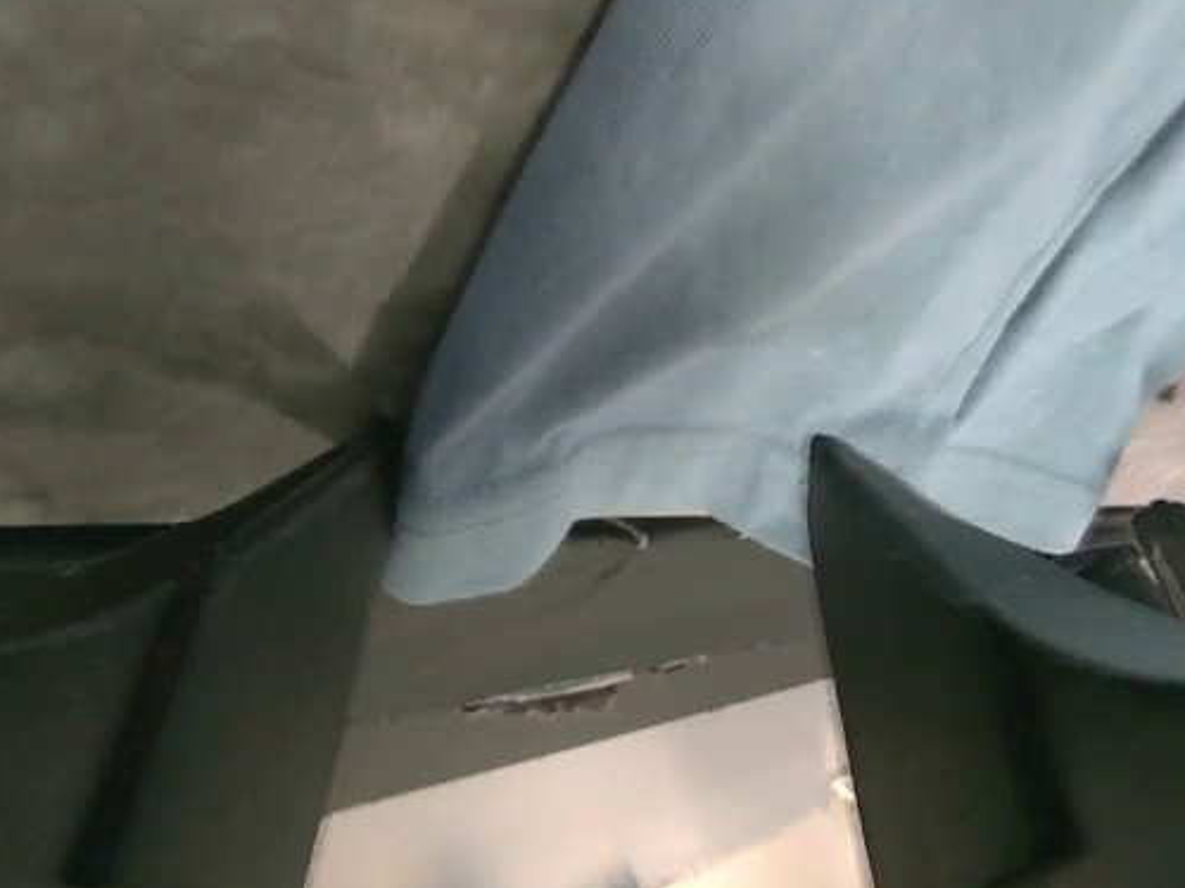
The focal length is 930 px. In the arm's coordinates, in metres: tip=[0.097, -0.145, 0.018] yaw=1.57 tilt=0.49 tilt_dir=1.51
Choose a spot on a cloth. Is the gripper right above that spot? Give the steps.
Cloth: at (981, 77)
Going straight down, the gripper lands at: (578, 417)
Gap right in the picture ≈ 0.068 m
Gap up in the picture ≈ 0.043 m
Picture right, in the arm's axes = (cos(yaw), sin(yaw)) = (cos(1.57), sin(1.57)) = (0.001, 1.000)
Picture up, in the arm's axes = (-sin(yaw), cos(yaw)) = (-1.000, 0.001)
Move = gap right × picture right + gap up × picture up = 0.068 × (0.001, 1.000) + 0.043 × (-1.000, 0.001) = (-0.043, 0.068) m
Target = tip + move = (0.097, -0.145) + (-0.043, 0.068) = (0.054, -0.077) m
Length of the move = √((-0.043)² + 0.068²) = 0.080 m
Lined up (within 0.02 m)? 0.080 ≥ 0.02, so no
